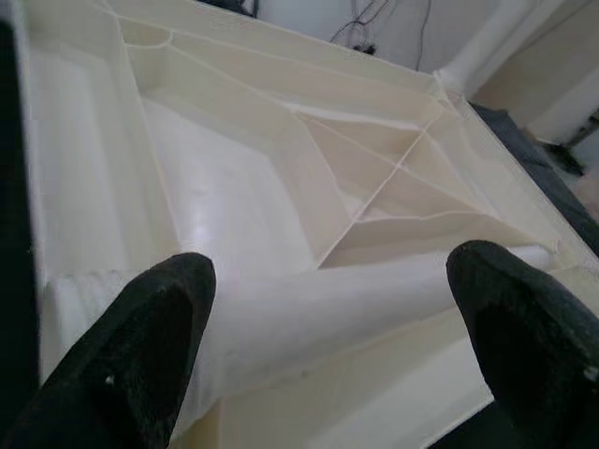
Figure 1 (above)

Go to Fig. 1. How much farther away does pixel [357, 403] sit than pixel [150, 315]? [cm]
11.0 centimeters
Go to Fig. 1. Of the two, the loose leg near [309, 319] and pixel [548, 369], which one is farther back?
the loose leg near [309, 319]
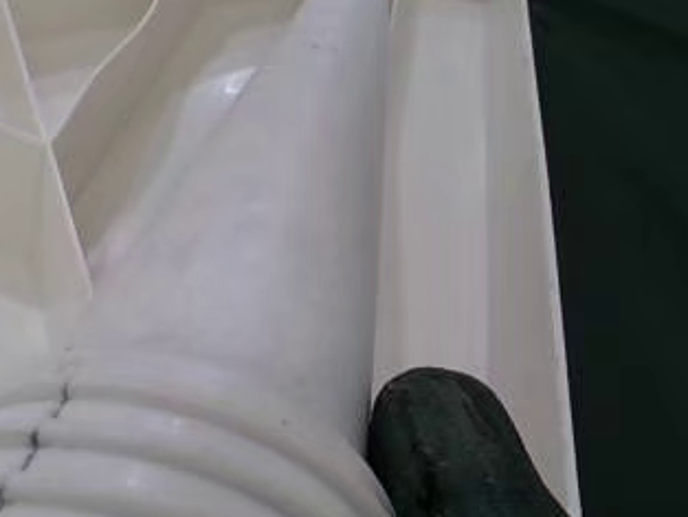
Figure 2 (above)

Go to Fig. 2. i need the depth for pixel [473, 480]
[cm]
7.2 centimeters
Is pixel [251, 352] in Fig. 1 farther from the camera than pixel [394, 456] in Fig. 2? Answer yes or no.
yes
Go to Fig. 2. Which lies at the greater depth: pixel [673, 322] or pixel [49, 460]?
pixel [673, 322]
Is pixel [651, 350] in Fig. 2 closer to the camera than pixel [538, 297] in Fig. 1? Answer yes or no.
no
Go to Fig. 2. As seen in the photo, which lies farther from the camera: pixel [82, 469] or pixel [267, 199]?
pixel [267, 199]
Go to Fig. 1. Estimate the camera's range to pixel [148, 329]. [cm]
6.5 centimeters
